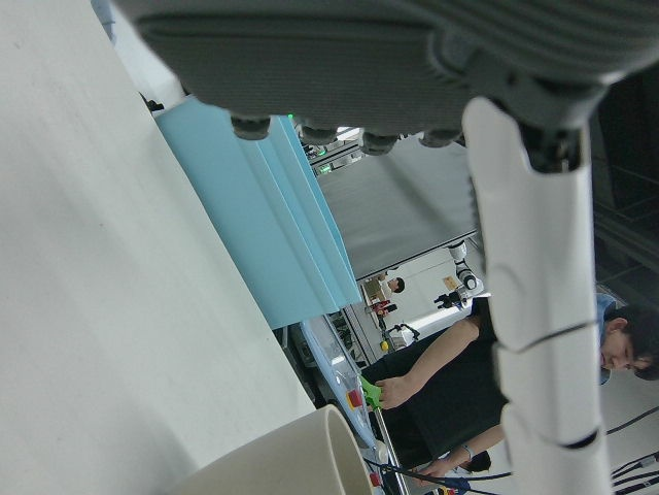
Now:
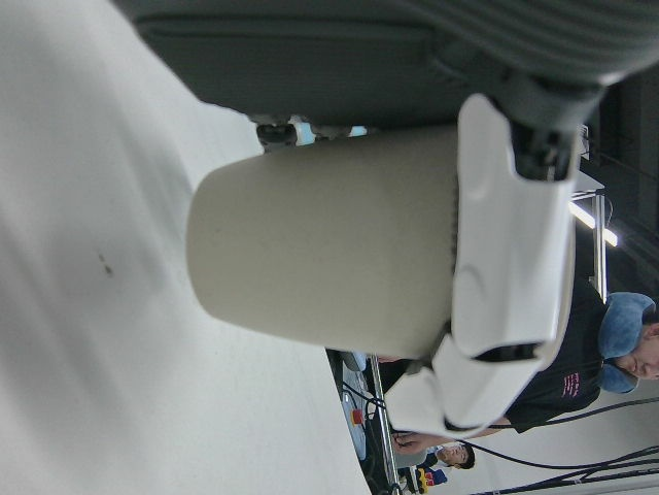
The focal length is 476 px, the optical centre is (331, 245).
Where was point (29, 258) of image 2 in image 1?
out of view
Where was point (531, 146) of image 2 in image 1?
on the gripper
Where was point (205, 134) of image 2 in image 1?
[226, 354]
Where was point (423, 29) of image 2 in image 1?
on the gripper
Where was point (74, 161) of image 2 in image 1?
[175, 471]
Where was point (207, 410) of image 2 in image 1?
out of view
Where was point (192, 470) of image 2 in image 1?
out of view
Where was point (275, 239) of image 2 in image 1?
out of view
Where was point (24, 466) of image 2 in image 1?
out of view
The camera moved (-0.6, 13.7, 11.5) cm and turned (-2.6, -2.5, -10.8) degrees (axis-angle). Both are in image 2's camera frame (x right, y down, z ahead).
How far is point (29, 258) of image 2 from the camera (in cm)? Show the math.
Match in image 1: out of view, so can't triangulate
Depth ≈ 15.1 cm
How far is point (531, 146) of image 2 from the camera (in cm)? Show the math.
Match in image 1: it moves with the camera, so can't triangulate
Depth ≈ 7.3 cm
